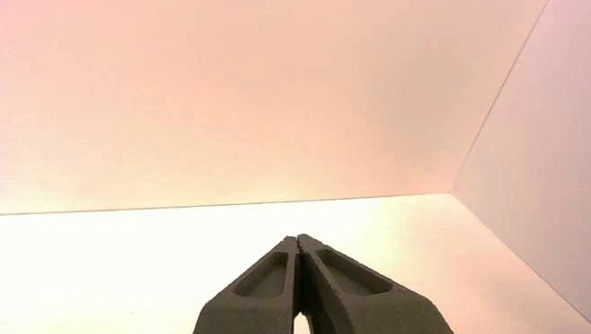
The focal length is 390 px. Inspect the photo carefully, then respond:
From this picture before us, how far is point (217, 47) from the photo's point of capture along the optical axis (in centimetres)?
61.1

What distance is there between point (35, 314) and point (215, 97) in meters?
0.417

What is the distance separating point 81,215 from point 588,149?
0.932 metres

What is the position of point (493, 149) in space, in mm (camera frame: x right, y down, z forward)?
(459, -41, 930)

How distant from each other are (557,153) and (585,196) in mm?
98

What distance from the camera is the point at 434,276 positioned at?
0.731 meters

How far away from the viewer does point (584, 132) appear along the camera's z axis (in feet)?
2.475

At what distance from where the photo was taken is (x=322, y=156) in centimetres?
81.6

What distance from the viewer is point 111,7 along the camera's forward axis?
528 mm

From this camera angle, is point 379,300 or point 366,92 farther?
point 366,92

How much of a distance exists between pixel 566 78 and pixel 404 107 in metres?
0.305

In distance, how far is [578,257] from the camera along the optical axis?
75.7 centimetres

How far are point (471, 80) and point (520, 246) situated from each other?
1.239 ft

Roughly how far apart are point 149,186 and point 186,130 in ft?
0.442

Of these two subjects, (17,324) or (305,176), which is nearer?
(17,324)

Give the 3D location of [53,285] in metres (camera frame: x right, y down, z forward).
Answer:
(-0.352, 0.172, 0.534)

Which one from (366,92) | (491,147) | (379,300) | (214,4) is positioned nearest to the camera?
(379,300)

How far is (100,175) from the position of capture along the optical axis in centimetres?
66.0

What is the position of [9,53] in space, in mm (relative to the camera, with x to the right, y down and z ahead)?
(-392, -157, 511)

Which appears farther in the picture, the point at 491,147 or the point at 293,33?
the point at 491,147

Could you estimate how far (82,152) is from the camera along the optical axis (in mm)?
626

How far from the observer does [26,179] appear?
24.04 inches

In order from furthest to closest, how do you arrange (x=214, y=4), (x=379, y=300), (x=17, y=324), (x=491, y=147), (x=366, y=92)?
(x=491, y=147) > (x=366, y=92) > (x=214, y=4) > (x=17, y=324) > (x=379, y=300)
